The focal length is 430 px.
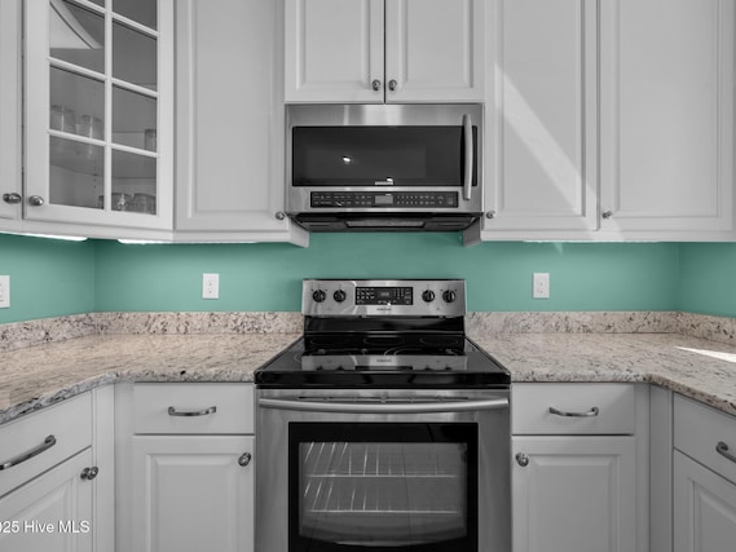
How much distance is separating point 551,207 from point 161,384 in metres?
1.47

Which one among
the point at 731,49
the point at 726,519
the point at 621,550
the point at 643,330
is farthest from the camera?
the point at 643,330

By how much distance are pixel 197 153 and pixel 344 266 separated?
77 centimetres

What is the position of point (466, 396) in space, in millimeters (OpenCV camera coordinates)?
(292, 356, 1247)

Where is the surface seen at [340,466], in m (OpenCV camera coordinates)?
(-0.08, 0.57, 1.27)

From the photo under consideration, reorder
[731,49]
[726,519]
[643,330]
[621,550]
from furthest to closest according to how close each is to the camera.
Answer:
1. [643,330]
2. [731,49]
3. [621,550]
4. [726,519]

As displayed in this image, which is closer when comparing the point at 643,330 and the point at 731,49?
the point at 731,49

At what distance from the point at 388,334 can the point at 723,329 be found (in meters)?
1.34

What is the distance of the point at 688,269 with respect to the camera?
184 centimetres

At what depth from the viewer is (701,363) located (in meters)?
1.29

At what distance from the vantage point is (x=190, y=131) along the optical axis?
5.45 feet

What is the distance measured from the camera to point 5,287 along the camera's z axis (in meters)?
1.57

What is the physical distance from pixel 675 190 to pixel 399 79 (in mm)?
1126

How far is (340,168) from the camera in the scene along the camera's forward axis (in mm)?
1564

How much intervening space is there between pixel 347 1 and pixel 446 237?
1021mm

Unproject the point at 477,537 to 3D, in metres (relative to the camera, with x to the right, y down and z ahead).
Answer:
(0.33, 0.77, 1.24)

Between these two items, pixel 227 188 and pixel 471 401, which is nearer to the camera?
pixel 471 401

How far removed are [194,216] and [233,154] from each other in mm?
283

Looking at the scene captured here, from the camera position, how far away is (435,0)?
1.57 m

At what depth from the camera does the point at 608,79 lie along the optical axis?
5.12 feet

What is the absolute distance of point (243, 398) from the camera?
4.26 ft

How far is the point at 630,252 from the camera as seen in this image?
1.92 meters
